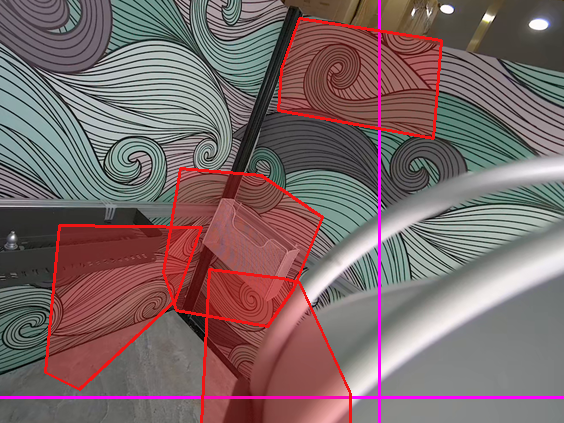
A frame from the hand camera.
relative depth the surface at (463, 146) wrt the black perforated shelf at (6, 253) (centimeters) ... 27.9
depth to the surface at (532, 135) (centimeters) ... 58.7
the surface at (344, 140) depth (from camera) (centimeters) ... 76.4
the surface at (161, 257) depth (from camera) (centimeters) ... 84.1
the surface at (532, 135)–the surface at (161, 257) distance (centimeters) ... 90.5
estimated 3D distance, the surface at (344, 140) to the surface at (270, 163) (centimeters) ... 22.5
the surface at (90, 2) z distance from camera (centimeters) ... 45.7
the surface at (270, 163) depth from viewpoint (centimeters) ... 87.4
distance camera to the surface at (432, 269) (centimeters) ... 67.2
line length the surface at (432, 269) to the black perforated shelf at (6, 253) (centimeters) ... 78.4
